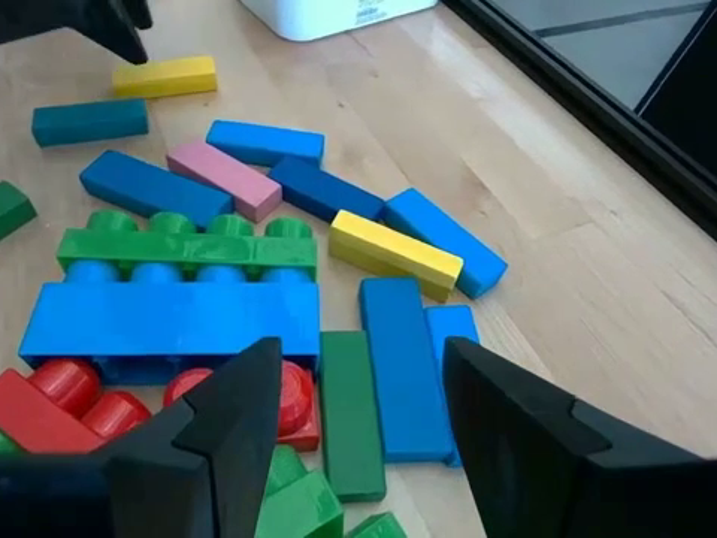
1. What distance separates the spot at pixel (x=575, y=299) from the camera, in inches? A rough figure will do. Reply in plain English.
It's about 11 inches away.
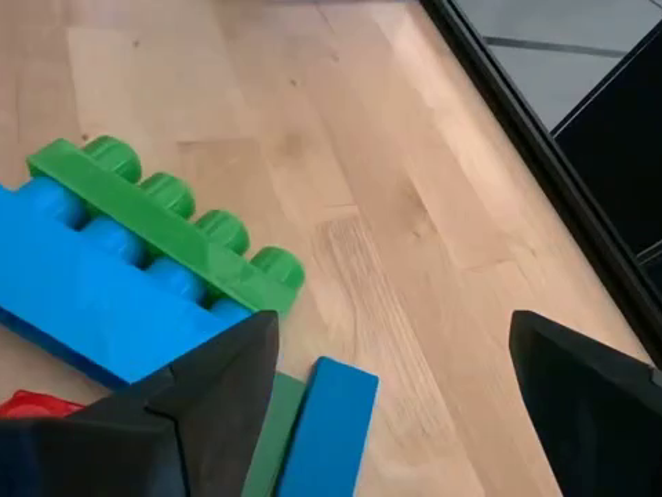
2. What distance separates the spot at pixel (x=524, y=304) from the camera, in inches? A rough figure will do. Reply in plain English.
It's about 11 inches away.
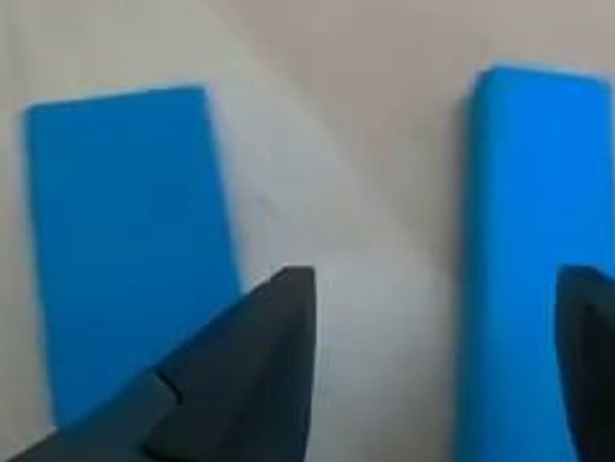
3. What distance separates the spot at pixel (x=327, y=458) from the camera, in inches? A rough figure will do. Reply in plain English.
It's about 5 inches away.
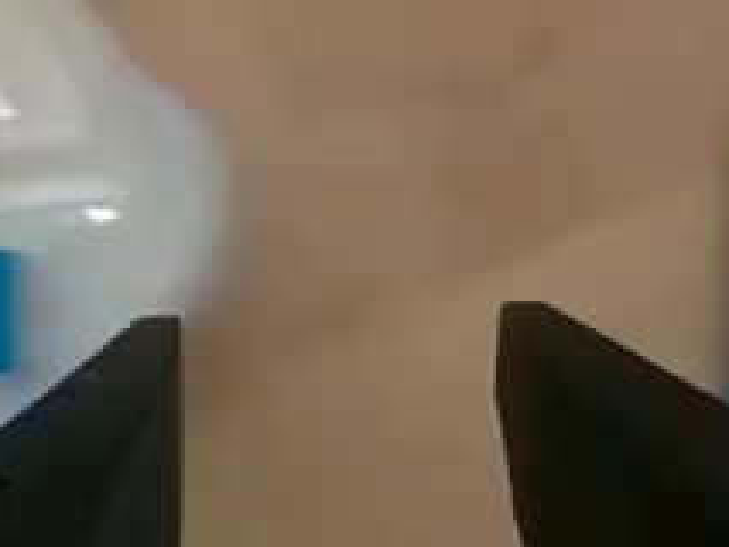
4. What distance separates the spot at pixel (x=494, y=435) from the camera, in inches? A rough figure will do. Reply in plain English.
It's about 10 inches away.
